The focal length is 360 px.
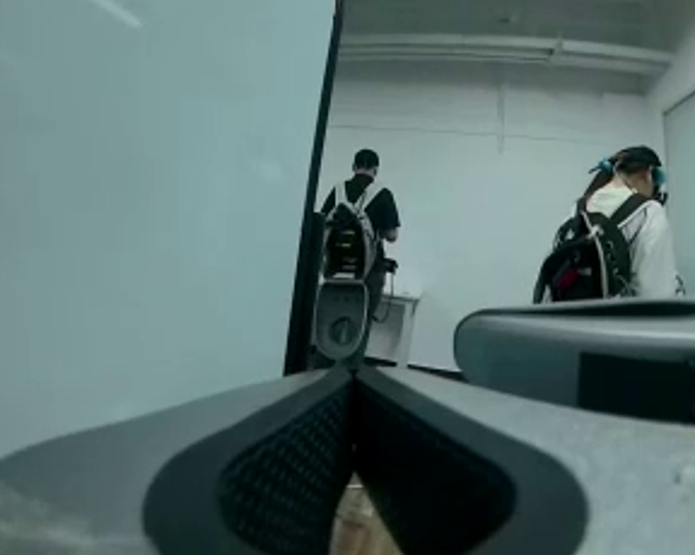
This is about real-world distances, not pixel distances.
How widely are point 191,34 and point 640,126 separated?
378.1cm

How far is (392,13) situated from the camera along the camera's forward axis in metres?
2.782

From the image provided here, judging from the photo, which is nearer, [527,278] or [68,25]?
[68,25]

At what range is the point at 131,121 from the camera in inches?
8.26

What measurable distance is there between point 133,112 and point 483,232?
3.153 metres

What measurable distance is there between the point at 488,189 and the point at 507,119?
0.677 m

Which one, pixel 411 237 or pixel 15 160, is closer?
pixel 15 160

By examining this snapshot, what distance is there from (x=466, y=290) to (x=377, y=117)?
1812mm

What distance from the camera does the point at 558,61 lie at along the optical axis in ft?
8.228

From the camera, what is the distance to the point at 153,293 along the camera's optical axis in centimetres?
26.9

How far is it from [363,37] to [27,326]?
3569 mm

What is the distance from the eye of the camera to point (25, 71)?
0.133m

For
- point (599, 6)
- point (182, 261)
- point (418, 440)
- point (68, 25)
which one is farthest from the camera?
point (599, 6)

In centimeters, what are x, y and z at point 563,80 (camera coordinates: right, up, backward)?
(202.5, 169.5, -270.9)

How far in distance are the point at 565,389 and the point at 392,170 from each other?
330.9 cm

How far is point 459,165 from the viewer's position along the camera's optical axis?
10.014 feet

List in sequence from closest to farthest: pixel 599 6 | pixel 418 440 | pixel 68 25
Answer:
pixel 418 440 < pixel 68 25 < pixel 599 6

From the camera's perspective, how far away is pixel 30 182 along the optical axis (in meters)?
0.158

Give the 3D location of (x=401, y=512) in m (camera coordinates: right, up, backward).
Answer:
(0.014, -0.064, -0.095)

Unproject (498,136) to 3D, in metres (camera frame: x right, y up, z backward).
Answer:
(1.368, 1.207, -2.931)

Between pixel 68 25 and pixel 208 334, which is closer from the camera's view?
pixel 68 25

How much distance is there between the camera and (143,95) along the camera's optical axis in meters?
0.211

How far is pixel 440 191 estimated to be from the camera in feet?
10.252
